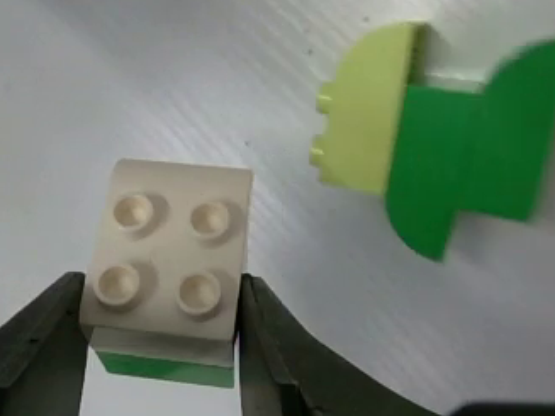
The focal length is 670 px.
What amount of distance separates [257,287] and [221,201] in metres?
0.021

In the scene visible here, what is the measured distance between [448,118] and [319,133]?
0.053 meters

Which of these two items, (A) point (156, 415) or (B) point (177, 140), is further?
(A) point (156, 415)

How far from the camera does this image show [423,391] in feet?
0.775

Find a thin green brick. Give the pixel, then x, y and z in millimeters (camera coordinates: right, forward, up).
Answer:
(167,369), at (-24, 143, -35)

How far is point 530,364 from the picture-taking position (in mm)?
223

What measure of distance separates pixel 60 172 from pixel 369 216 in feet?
0.401

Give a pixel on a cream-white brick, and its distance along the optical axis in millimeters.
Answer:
(170, 247), 135 millimeters

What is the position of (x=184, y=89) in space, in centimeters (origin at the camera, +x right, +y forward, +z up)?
(-3.3, 23.3, 4.2)

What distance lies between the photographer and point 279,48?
21.9 cm

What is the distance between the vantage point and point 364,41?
0.592 ft

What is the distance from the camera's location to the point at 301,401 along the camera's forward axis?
7.9 centimetres

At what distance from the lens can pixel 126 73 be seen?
0.238m

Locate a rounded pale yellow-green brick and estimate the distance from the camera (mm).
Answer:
(367, 128), 186 mm

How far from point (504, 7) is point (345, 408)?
154 millimetres

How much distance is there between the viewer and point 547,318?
0.217m

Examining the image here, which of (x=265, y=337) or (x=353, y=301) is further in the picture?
(x=353, y=301)

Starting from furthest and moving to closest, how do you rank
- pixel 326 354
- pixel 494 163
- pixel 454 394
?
1. pixel 454 394
2. pixel 494 163
3. pixel 326 354

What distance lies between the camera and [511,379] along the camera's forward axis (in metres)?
0.226

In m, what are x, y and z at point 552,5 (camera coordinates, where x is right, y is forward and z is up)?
(0.075, 0.193, 0.056)
